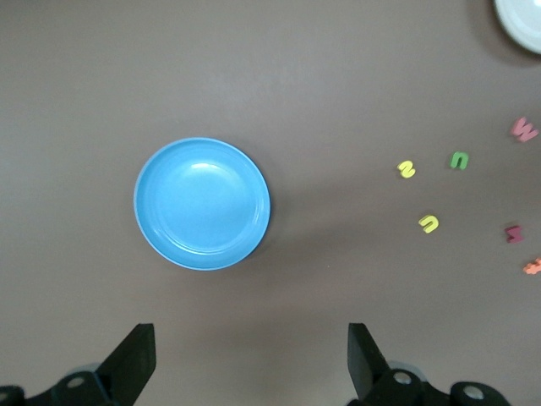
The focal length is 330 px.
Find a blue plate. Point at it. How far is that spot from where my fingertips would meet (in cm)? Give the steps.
Where the fingertips would meet: at (252, 330), depth ~ 16.4 cm
Blue plate: at (201, 200), depth ~ 49.6 cm
Forward = object depth - fingertip depth = 49.6 - 16.4 = 33.2 cm
Right of the fingertips ~ -9.8 cm
Down from the fingertips ~ -7.1 cm
Distance = sqrt(forward**2 + right**2 + down**2) = sqrt(33.2**2 + (-9.8)**2 + (-7.1)**2) = 35.3 cm
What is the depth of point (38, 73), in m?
0.463
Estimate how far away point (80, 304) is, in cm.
53.9
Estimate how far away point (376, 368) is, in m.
0.114
